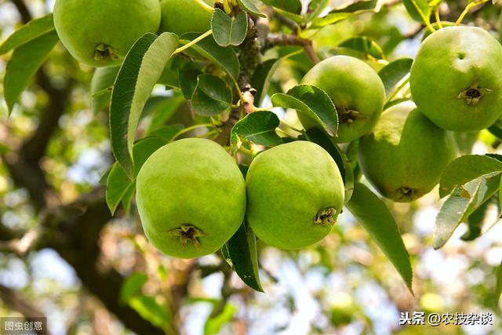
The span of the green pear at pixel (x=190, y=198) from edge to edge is 6.5cm.
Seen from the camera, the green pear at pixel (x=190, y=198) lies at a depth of 50.6cm.
